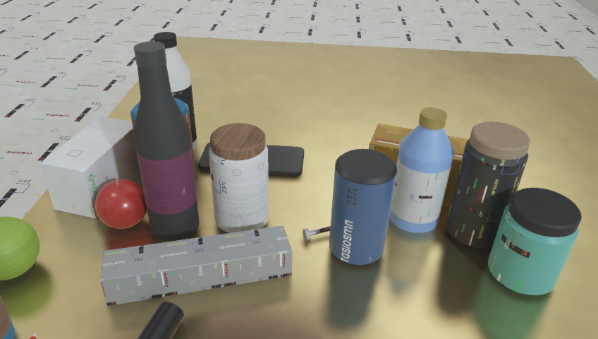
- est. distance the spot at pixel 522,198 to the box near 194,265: 349 millimetres
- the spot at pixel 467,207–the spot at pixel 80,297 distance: 439 millimetres
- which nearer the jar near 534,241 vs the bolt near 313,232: the jar
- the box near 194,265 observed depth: 520 millimetres
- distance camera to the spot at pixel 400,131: 692 millimetres
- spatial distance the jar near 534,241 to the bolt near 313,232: 243 millimetres
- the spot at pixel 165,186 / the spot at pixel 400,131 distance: 326 millimetres
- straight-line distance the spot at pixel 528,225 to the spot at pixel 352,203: 177 millimetres
